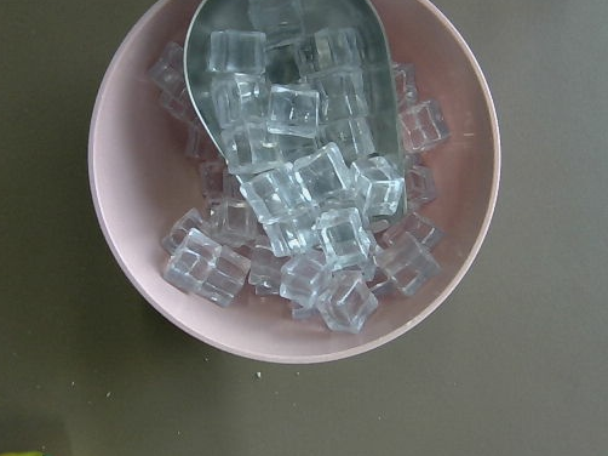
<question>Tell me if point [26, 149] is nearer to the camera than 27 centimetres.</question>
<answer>No</answer>
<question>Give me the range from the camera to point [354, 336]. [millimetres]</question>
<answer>286 millimetres</answer>
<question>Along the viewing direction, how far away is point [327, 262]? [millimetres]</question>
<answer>286 millimetres</answer>
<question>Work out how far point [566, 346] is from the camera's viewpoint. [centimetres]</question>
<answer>37.4 centimetres</answer>
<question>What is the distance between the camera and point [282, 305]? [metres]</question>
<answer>0.321 metres</answer>
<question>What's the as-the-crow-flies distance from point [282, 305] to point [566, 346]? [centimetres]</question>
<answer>19.7 centimetres</answer>
